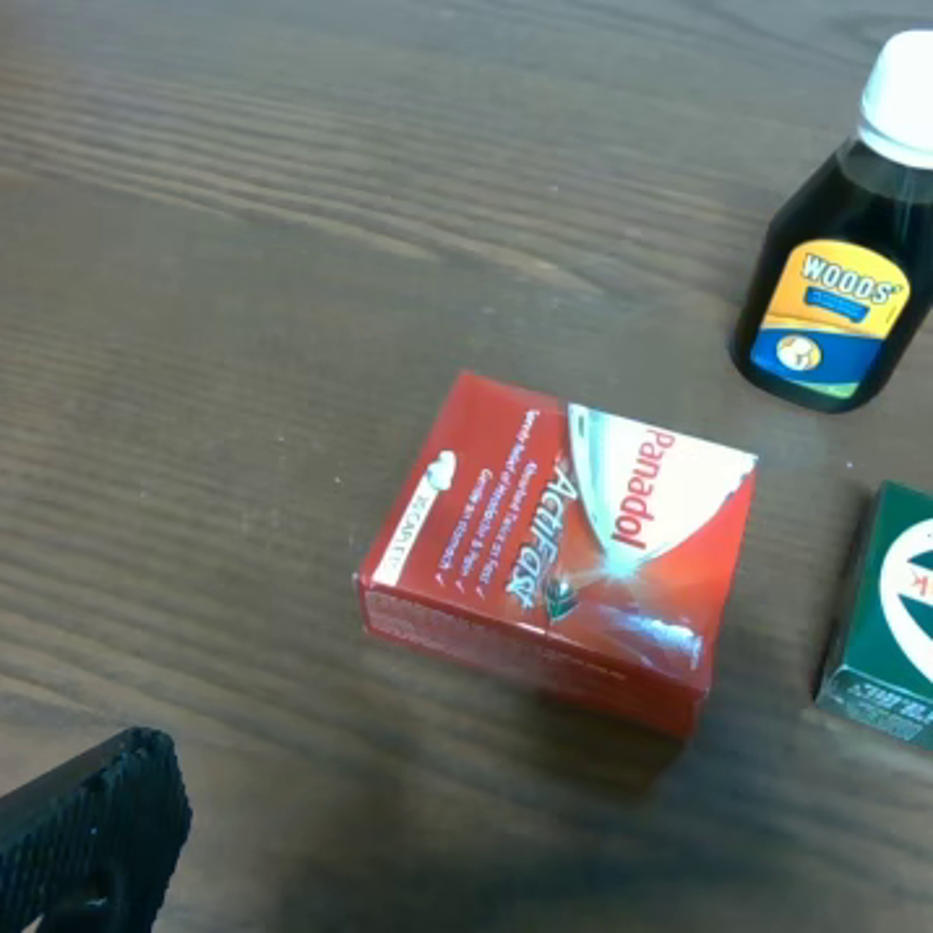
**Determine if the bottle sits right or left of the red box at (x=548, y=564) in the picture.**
Right.

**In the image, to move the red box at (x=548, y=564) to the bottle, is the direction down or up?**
Up.

